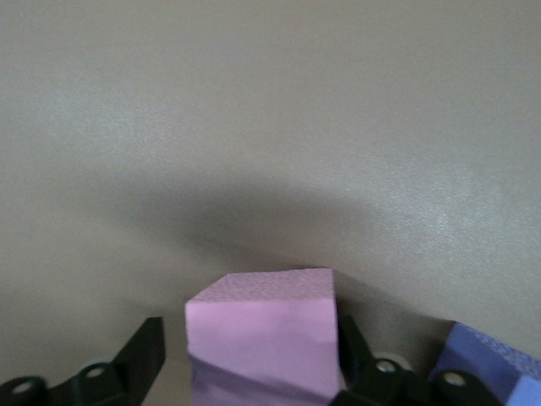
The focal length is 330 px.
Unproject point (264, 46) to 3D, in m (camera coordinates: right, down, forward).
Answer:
(-0.005, -0.092, 0.189)

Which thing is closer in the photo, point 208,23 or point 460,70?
point 460,70

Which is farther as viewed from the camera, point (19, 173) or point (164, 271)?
point (19, 173)

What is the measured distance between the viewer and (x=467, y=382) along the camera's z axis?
0.10m

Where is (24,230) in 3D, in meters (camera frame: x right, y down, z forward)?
(-0.166, 0.018, 0.218)

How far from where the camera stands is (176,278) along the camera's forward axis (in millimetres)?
196

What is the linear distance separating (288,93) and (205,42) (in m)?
0.06

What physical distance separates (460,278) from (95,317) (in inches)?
8.47

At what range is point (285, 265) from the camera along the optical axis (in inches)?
7.23

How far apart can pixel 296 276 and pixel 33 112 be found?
0.681 feet

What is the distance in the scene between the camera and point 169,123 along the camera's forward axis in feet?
0.66

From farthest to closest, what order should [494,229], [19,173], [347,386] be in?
[19,173], [494,229], [347,386]

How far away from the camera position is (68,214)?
0.21m

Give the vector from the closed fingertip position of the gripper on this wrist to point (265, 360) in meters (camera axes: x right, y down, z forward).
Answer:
(0.008, -0.004, -0.048)

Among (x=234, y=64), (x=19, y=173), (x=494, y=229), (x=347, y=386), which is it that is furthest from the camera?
(x=19, y=173)

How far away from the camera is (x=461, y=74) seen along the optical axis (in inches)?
6.63

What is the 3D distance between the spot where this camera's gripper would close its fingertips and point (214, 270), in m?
0.04

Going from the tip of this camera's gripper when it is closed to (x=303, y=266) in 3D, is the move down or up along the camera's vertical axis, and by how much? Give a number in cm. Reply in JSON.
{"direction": "up", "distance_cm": 2.6}

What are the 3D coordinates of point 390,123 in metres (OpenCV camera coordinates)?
(0.063, -0.043, 0.175)

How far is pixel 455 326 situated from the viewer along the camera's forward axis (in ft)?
0.54

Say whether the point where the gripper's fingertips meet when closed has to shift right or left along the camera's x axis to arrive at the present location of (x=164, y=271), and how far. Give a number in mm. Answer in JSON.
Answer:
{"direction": "left", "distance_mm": 55}

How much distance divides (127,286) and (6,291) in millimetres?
92

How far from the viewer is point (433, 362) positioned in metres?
0.17

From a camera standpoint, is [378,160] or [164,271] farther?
[164,271]

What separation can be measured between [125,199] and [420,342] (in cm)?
18.8

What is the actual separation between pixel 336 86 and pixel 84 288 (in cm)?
19.8

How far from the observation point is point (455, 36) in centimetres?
16.9
